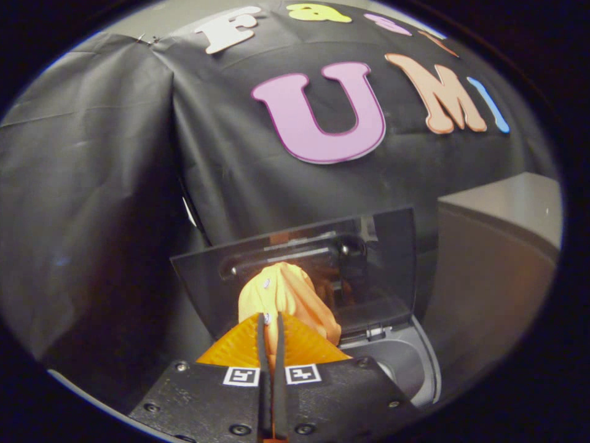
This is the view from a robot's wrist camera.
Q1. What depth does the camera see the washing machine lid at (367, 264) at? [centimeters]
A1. 25.0

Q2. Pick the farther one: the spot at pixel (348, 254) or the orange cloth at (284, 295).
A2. spot at pixel (348, 254)

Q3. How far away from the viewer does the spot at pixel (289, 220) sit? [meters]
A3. 0.525

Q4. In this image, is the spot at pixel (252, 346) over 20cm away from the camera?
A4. no

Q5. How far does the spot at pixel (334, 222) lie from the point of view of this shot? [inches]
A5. 9.5

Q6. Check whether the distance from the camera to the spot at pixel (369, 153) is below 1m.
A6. yes

